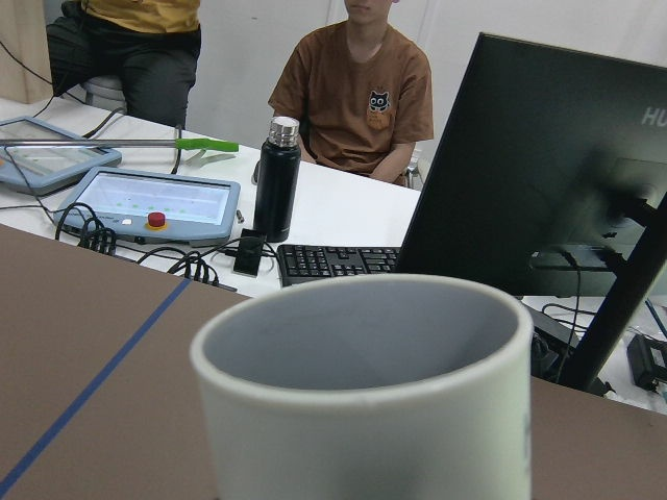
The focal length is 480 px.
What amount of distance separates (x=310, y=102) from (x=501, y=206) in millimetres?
1150

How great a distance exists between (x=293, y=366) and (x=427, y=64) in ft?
4.964

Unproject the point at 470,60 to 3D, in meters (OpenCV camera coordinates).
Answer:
(0.132, -0.181, 0.464)

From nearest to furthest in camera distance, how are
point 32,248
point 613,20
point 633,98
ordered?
point 633,98 → point 32,248 → point 613,20

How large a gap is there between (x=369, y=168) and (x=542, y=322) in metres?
0.988

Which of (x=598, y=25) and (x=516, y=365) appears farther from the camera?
(x=598, y=25)

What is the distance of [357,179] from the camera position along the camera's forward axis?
47.90 inches

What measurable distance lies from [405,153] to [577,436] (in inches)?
46.95

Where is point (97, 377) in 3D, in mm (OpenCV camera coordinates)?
(-233, 127, 473)

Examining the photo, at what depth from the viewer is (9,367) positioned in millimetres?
464

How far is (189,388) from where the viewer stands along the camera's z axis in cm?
48.1

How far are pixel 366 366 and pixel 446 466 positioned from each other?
6.4 centimetres

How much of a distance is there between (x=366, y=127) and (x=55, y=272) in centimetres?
116.4

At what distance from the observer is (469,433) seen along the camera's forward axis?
0.118 m

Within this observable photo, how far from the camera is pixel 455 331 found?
0.169 m

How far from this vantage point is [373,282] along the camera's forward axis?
0.174m

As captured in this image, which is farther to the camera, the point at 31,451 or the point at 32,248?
the point at 32,248

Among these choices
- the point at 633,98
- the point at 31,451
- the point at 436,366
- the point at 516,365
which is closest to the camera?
the point at 516,365

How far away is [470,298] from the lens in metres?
0.164

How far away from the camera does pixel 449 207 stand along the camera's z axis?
0.563 metres

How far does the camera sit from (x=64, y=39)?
1.500 meters

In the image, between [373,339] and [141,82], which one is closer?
[373,339]

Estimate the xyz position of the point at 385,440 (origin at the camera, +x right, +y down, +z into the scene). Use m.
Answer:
(0.012, 0.045, 0.113)
